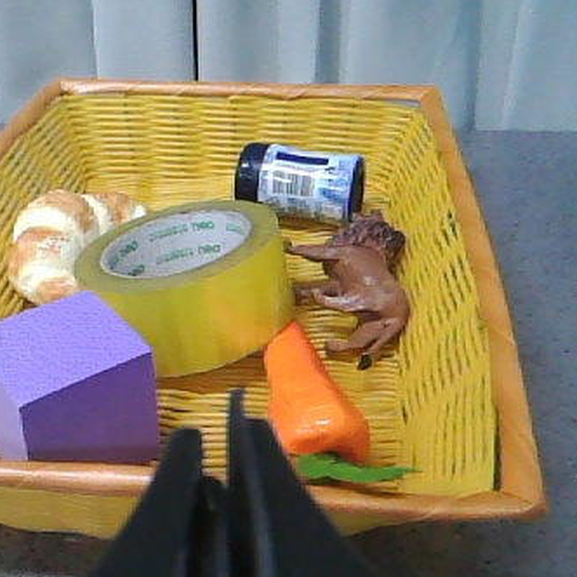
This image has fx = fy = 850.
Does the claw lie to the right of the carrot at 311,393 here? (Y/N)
N.

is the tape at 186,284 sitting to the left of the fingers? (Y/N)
Y.

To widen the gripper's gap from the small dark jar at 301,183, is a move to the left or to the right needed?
left

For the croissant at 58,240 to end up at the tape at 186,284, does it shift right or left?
right

